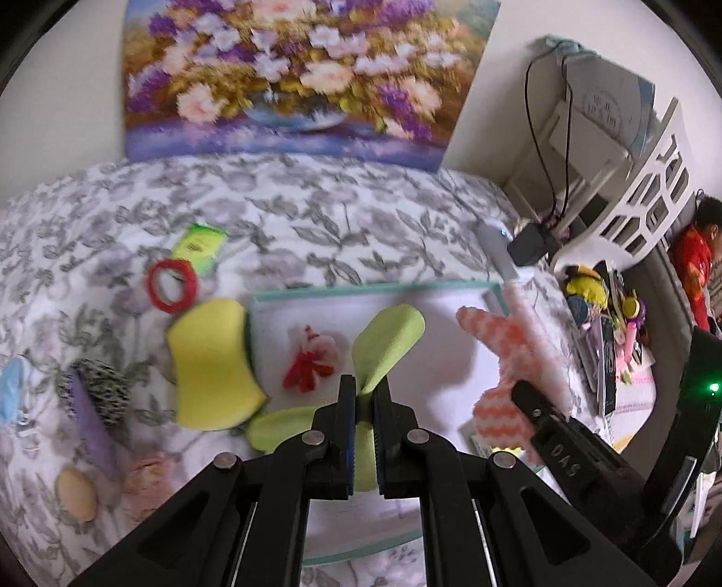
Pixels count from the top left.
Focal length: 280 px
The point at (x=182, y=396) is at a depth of 173 millimetres.
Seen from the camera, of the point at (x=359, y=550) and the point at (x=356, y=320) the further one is the point at (x=356, y=320).
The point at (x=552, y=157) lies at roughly 566 millimetres from the camera.
